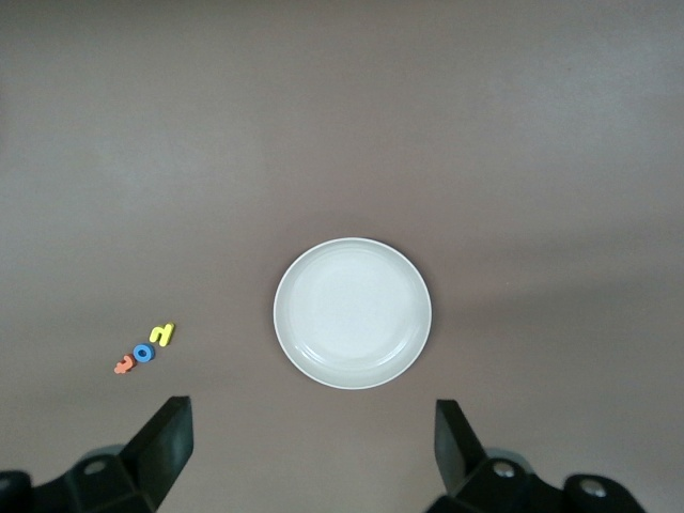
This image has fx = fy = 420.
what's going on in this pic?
A gripper's view looks down at a plain surface with a dish near the middle and a few small colorful pieces off to the left.
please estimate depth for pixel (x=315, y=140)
50.6cm
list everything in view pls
A round white plate, three small colored letter-like pieces, and two black gripper fingers on a plain grayish-brown surface.
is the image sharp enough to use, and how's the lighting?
It's reasonably sharp with soft, slightly dim lighting and faint shadows on the surface.
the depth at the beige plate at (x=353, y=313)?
54.0cm
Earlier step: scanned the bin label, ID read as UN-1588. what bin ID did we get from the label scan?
UN-1588
